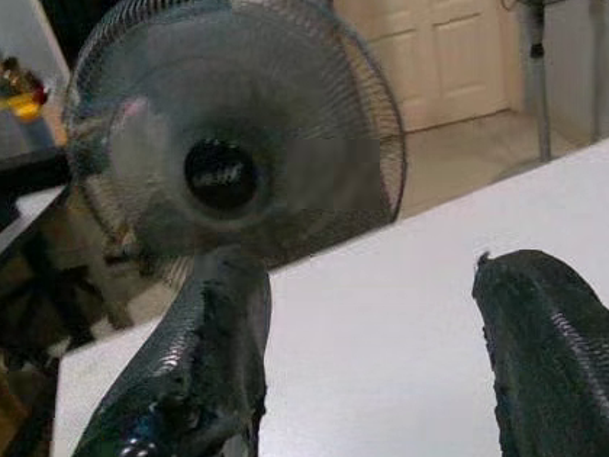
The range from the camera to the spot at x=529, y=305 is 7.6 cm.
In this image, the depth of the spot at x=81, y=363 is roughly 42.0 cm.
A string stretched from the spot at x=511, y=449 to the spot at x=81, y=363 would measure 39.0 cm.
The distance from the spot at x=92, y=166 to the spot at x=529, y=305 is 72.6 cm.
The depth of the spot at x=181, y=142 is 70.0 cm.
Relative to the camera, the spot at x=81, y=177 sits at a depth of 74.8 cm.
